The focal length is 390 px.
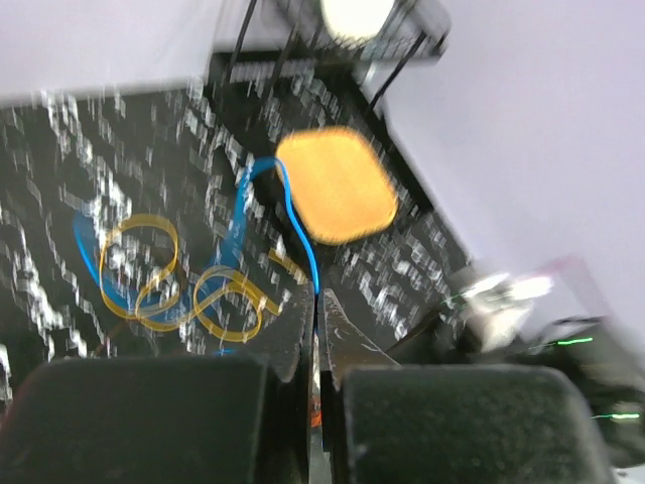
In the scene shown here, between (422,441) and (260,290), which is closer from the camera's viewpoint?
(422,441)

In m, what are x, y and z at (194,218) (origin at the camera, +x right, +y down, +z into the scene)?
(-0.197, -0.041, 0.593)

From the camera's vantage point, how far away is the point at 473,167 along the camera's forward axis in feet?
2.646

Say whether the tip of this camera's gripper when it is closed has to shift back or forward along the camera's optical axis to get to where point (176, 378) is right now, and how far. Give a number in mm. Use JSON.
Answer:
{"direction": "back", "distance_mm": 116}

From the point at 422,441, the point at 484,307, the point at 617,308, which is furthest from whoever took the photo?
the point at 617,308

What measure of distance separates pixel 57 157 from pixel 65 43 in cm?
14.9

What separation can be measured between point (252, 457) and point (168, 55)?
2.333 feet

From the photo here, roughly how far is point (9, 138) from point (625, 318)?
101.0 centimetres

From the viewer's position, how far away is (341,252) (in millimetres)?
684

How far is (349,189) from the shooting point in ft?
2.242

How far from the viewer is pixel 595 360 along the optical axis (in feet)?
1.073

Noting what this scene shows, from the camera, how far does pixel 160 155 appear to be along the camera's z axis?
612 mm

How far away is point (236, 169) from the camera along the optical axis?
0.662m

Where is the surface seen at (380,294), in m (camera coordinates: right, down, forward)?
(0.098, 0.086, 0.685)

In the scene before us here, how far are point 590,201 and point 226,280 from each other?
24.44 inches

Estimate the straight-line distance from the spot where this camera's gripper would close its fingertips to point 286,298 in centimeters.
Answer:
46.4

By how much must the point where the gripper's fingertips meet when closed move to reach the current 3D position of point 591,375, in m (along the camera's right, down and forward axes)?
(0.226, 0.090, 0.177)

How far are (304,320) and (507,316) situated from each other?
12.41 inches

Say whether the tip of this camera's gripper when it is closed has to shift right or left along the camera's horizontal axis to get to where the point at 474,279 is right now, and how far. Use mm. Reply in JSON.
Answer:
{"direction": "right", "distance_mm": 147}

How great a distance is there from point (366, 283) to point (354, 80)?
426 millimetres

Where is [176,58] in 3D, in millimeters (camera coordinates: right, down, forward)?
(-239, -304, 633)

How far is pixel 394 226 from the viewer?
76.4 cm

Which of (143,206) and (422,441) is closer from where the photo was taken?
(422,441)

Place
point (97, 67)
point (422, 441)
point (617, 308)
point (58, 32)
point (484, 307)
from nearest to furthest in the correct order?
point (422, 441)
point (484, 307)
point (58, 32)
point (97, 67)
point (617, 308)

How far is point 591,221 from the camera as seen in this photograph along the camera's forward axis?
678mm

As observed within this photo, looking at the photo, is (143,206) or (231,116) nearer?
(143,206)

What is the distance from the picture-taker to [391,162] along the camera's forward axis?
0.795 meters
